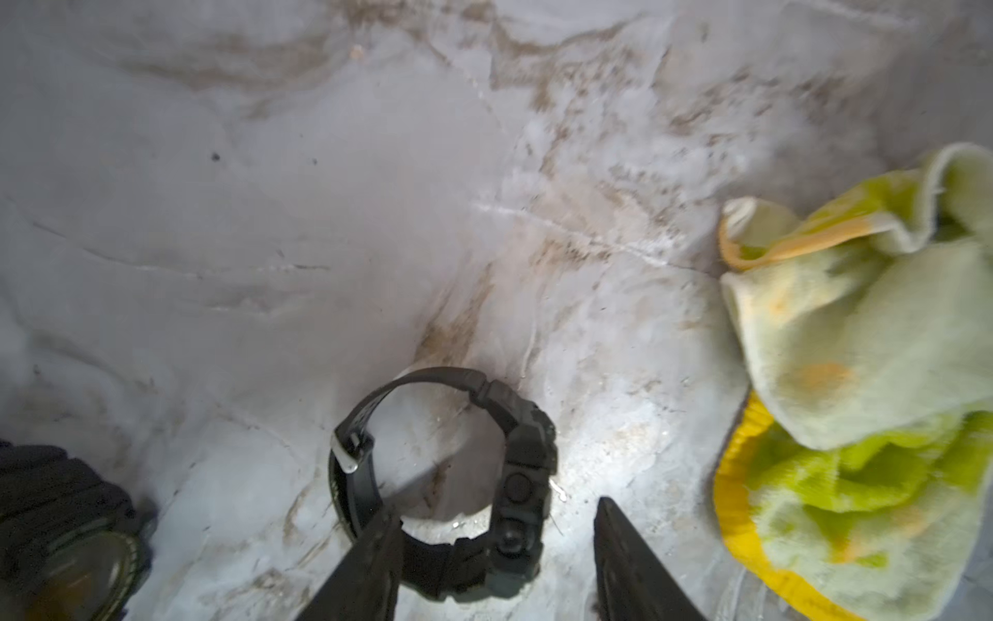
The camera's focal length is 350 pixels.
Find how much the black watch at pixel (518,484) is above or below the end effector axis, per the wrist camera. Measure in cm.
0.4 up
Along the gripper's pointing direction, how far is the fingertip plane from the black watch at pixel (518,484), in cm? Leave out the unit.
0.7
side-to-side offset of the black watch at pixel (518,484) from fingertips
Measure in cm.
0.8 to the right
